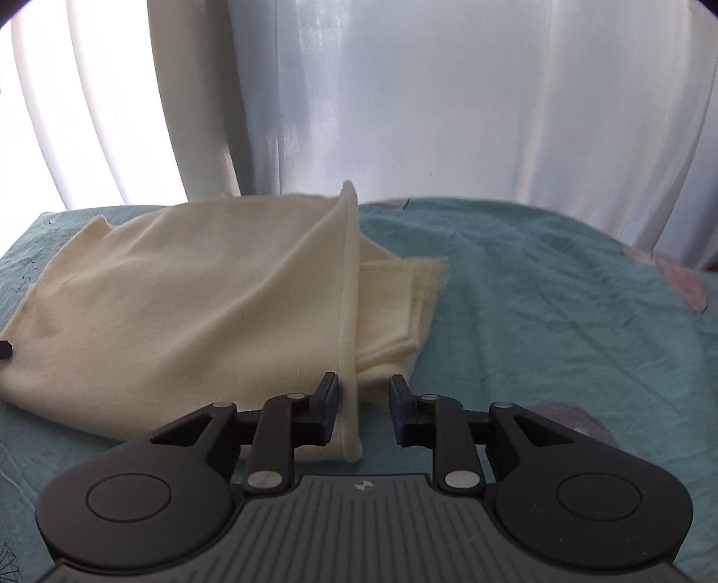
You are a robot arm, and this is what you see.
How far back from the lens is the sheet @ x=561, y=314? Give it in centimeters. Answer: 22.7
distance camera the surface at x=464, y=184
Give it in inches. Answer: 16.0
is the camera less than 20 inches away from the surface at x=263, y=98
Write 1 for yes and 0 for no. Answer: 1
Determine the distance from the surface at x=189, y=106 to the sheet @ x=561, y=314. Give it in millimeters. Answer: 468
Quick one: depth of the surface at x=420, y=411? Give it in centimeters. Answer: 9.4
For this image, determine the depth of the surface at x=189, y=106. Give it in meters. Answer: 0.330
